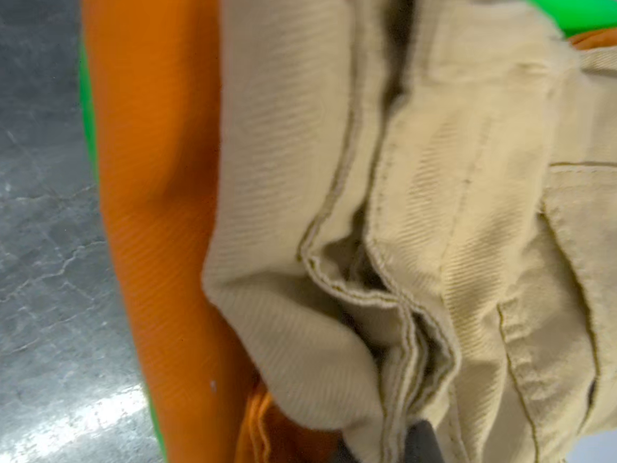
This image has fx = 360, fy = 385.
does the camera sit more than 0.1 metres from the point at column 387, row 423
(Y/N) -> N
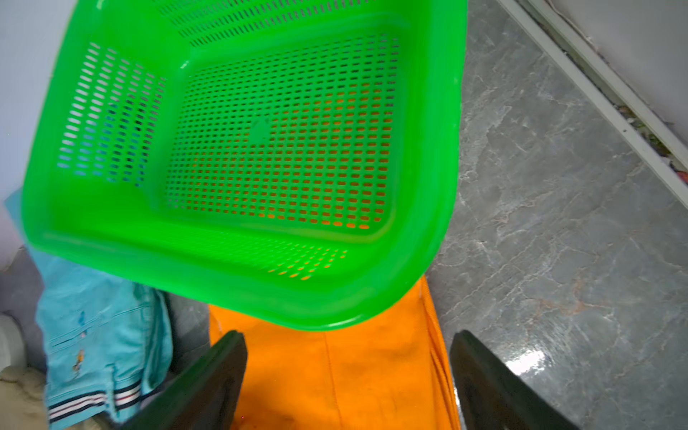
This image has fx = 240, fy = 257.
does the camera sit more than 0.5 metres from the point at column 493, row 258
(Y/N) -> N
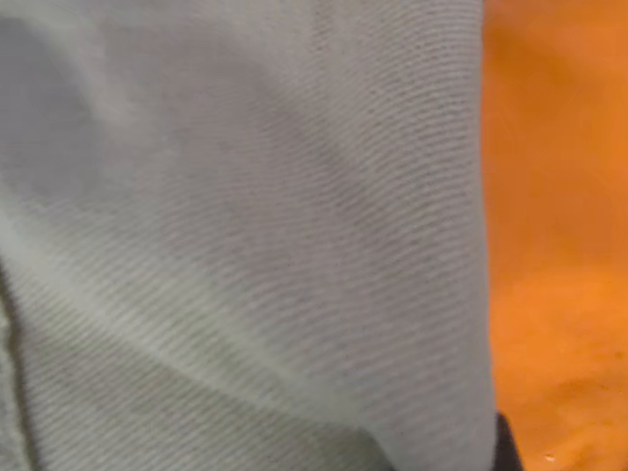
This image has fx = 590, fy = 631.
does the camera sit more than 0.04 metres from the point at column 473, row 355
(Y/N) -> Y
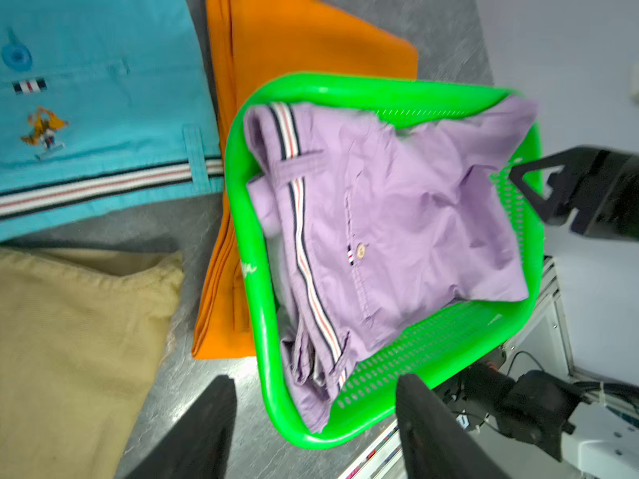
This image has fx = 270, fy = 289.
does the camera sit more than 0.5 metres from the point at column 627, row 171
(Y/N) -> N
